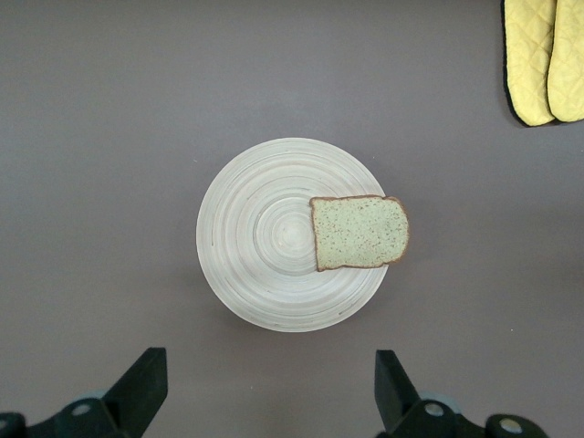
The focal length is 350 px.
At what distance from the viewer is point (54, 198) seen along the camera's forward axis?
21.66 inches

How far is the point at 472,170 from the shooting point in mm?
571

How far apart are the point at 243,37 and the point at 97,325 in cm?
51.4

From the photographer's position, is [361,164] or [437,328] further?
[437,328]

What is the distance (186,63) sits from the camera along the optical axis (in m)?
0.537

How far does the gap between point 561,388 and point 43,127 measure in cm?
96.7

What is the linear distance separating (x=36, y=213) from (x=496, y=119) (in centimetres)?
74.6

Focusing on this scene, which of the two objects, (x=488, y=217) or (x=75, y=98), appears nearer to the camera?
(x=75, y=98)

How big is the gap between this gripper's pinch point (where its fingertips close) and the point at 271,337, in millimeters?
449

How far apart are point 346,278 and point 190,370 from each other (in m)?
0.304

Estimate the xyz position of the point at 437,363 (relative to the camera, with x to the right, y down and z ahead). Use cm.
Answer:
(24.7, 24.3, 60.7)

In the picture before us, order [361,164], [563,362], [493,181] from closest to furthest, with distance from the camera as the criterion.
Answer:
[361,164] < [493,181] < [563,362]

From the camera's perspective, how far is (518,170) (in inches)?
22.51

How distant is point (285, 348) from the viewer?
0.596 m

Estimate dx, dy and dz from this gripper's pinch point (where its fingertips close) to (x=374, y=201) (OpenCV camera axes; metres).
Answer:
(0.127, -0.094, 0.355)

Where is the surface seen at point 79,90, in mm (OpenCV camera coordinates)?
(-328, -202, 534)

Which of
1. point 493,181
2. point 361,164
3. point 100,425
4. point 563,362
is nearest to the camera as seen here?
point 100,425

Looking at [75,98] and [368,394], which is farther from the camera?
[368,394]

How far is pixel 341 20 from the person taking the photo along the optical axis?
0.539m

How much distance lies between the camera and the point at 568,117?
541 millimetres

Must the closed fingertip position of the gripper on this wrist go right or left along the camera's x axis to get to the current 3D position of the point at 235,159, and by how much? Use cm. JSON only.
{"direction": "left", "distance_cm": 7.6}

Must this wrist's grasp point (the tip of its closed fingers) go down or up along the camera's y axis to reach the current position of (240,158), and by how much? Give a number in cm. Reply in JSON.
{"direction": "up", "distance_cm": 15.8}

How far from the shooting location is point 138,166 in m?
0.551

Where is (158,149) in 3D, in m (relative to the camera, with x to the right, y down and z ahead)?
(-0.213, -0.115, 0.550)

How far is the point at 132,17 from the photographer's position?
52.6 cm

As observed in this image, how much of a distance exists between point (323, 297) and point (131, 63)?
46.6cm

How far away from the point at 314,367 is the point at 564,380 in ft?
1.456
